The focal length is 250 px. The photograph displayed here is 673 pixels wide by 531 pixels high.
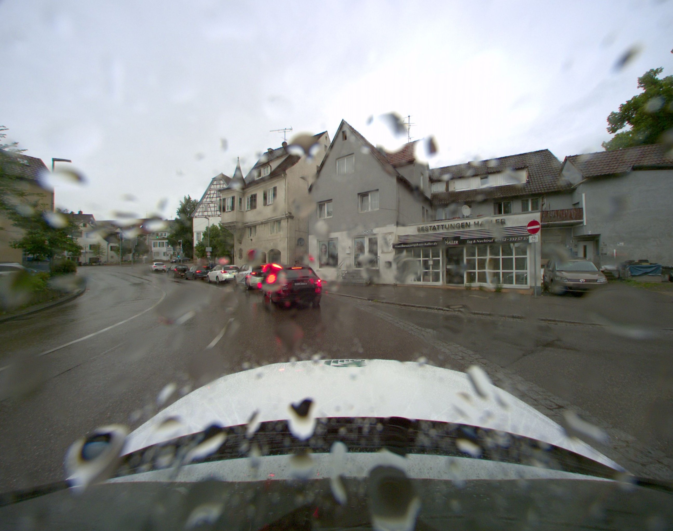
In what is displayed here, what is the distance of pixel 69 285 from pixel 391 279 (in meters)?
17.4

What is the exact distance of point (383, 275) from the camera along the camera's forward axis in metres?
16.3

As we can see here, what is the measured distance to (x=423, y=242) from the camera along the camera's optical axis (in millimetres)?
14412

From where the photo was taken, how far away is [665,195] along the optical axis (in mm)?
16148

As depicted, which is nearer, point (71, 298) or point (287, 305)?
point (287, 305)

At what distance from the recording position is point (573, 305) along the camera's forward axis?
8.81m

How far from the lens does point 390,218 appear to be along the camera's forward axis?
16.0 meters

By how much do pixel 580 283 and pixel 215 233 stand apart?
152ft

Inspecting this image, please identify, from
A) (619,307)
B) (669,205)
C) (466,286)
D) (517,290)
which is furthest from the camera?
(669,205)

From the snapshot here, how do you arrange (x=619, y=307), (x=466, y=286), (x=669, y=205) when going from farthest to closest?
(x=669, y=205), (x=466, y=286), (x=619, y=307)

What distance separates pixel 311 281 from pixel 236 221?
20.3 meters

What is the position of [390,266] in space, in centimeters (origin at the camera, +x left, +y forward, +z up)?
(-309, 1590, -14)

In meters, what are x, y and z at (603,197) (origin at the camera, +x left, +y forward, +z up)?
(-18.33, 17.58, 4.55)

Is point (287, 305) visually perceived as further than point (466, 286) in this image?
No

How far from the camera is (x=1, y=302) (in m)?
8.52

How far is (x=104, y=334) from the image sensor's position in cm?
584

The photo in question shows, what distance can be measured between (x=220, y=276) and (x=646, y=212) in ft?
96.9

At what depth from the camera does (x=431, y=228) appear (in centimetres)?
1450

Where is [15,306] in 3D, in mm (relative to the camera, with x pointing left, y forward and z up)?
(11776, 9102, -1508)

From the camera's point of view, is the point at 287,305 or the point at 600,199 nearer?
the point at 287,305

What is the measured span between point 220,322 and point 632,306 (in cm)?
1355

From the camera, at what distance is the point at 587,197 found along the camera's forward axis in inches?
708

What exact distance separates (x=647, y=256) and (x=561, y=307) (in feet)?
50.3
